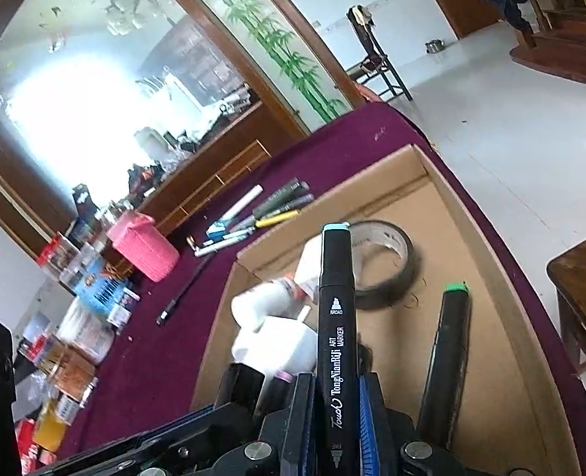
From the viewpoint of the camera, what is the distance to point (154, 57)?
1.213 metres

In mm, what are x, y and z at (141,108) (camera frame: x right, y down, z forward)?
(-672, -591, 1351)

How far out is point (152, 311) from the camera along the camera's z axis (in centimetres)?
54.3

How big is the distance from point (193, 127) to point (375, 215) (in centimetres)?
128.4

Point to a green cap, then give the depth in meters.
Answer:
(456, 288), 0.158 meters

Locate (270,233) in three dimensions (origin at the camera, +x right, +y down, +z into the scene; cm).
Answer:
(-2.1, -0.5, 32.4)

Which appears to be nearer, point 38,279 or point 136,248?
point 136,248

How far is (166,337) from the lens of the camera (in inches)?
16.92

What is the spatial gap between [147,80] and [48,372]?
1.225m

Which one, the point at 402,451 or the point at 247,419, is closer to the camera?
the point at 402,451

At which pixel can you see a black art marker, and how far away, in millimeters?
(339, 368), 110 millimeters

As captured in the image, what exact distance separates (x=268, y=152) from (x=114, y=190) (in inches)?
32.55

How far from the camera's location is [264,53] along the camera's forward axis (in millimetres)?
1202

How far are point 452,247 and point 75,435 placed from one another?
617mm

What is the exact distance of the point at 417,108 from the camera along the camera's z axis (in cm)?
255.9

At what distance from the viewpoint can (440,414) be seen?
0.117 m

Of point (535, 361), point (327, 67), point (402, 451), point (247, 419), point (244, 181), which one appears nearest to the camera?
point (402, 451)

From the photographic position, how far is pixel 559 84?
161.5 centimetres

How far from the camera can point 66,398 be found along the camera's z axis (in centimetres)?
49.0
